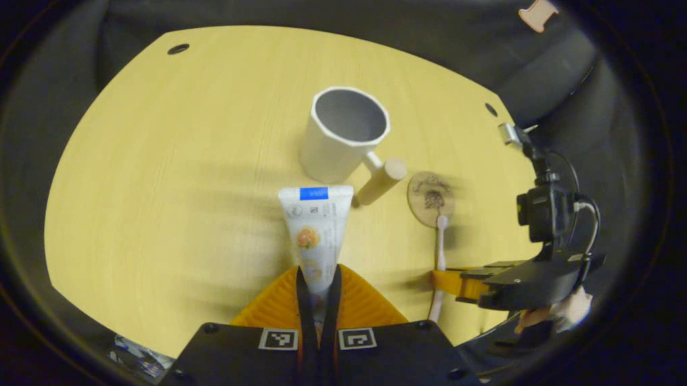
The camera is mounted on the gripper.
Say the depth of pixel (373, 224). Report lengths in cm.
around 30.3 cm
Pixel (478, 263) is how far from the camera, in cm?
around 32.4 cm
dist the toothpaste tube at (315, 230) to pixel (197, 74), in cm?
around 46.2 cm
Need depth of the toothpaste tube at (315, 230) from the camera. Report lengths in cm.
around 11.4 cm
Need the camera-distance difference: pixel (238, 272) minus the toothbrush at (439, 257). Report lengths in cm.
around -7.7 cm
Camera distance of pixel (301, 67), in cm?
around 38.7 cm
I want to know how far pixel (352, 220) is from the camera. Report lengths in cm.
around 29.8 cm
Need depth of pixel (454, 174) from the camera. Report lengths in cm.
around 38.9 cm
